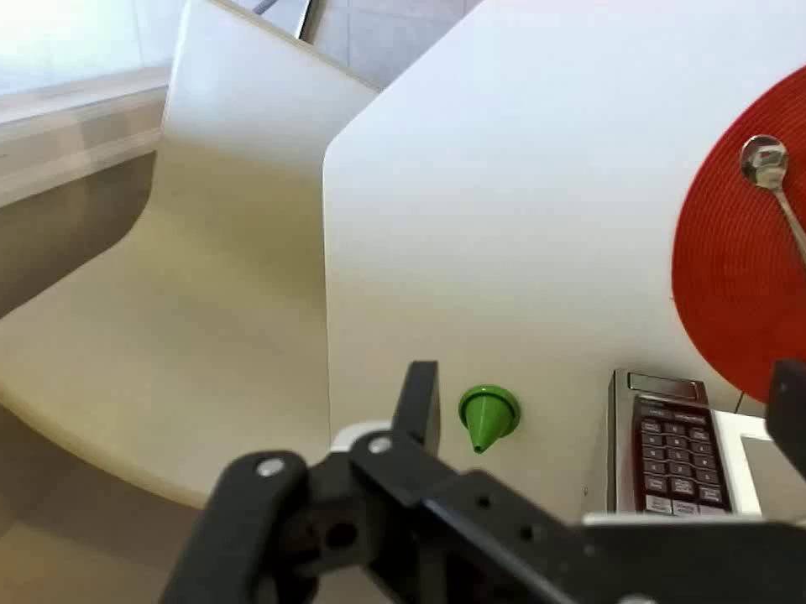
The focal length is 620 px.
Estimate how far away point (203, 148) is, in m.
0.885
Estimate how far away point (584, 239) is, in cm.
58.6
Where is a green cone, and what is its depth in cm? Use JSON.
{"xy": [489, 415], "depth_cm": 67.1}
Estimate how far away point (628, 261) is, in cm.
58.8
